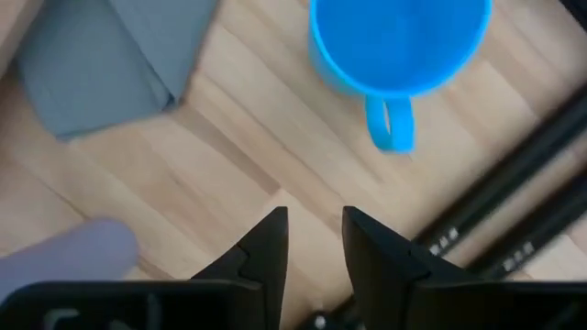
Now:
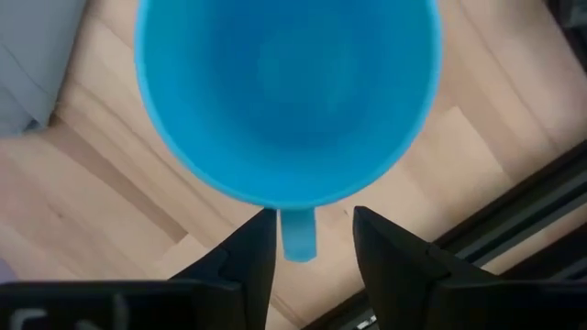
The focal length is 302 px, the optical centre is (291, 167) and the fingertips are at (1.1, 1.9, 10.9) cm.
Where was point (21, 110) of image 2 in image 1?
[164, 89]
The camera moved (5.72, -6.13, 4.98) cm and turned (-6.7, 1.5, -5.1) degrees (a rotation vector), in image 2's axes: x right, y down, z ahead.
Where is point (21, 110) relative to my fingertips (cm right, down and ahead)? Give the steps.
Same point in image 1: (164, 89)
Lens distortion: small
With the camera's turn undone = (164, 89) rotated by (6.7, -1.5, 5.1) degrees = (159, 37)
Parallax in x = 159 - 21 = 138 px
Pixels from centre = 159 - 291 = -132 px
Depth = (focal length × move right - pixels from centre × move ahead) / parallax = (302 × 5.72 - (-132) × 4.98) / 138 = (1727.44 - (-657.36)) / 138 = 2384.8 / 138 = 17.3 cm
Right of the camera ≈ -15.7 cm
Down from the camera ≈ -3.3 cm
Offset = (right, down, depth) - fingertips = (-15.7, -3.3, 17.3) - (1.1, 1.9, 10.9) = (-16.8, -5.2, 6.4) cm
Between the fingers? no
